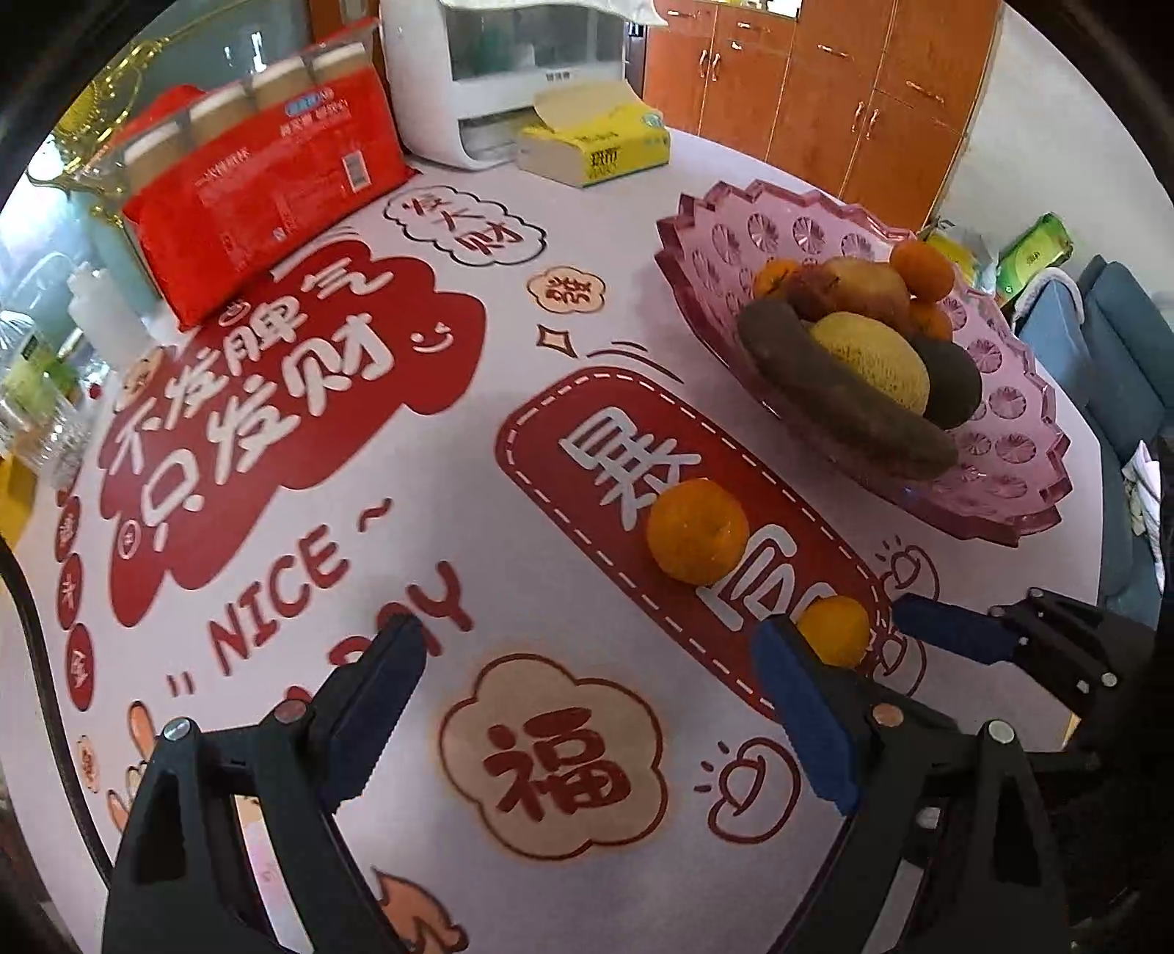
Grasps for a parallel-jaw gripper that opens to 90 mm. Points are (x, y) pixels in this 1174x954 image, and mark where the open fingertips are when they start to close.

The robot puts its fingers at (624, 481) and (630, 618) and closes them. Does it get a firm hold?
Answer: No

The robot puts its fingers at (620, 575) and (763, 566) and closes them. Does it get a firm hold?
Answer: Yes

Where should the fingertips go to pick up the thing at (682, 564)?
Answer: [[627, 506], [754, 586]]

